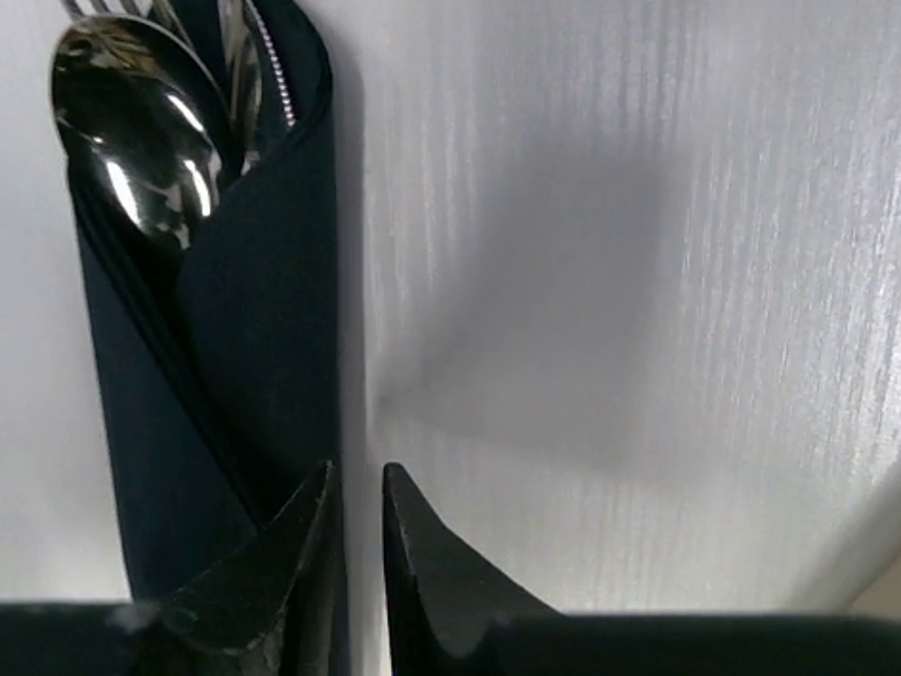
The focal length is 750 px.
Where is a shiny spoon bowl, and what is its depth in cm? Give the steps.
Location: (140, 109)
Endpoints: (63, 33), (219, 198)
Apparent size = √((219 - 63)² + (198 - 33)²) = 227 px
Actual size ≈ 4.3 cm
Depth = focal length × actual size / apparent size = 750 × 4.3 / 227 = 14.2 cm
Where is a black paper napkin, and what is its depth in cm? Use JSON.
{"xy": [216, 354], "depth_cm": 15.4}
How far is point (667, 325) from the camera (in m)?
0.136
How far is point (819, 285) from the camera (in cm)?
12.3
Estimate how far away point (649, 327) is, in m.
0.137
